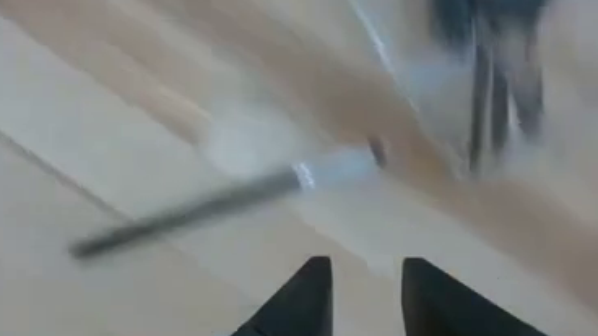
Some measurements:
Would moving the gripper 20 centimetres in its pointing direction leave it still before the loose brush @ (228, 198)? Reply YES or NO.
NO

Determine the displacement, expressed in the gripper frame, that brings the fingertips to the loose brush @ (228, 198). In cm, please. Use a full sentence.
Shift 5.1 centimetres to the left, 3.5 centimetres down and 12.6 centimetres forward.

